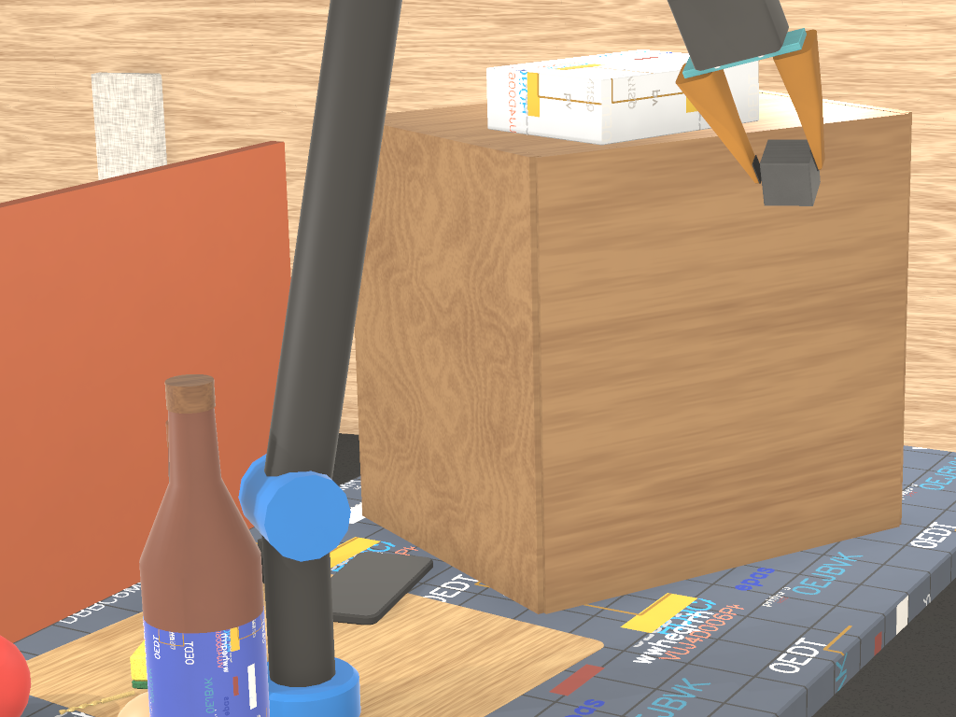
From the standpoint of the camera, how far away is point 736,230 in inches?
67.89

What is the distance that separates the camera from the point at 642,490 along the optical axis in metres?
1.73

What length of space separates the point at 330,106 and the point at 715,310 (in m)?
0.46

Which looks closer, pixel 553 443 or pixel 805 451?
pixel 553 443

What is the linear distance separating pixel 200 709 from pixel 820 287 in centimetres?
73.6

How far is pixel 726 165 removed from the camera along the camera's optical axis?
170.6cm

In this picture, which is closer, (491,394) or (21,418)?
(491,394)

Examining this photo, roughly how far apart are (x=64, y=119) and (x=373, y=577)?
2947mm

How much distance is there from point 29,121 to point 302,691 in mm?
3279

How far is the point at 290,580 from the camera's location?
4.792ft

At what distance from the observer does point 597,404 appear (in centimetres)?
168.7

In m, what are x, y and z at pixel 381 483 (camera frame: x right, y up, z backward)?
(-0.089, -0.115, -1.915)

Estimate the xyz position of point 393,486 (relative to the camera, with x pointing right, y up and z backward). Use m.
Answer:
(-0.077, -0.117, -1.895)

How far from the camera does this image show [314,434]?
1.44 metres

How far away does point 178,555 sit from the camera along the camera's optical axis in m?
1.27

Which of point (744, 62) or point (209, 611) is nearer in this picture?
point (209, 611)

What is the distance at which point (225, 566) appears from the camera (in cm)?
127.4
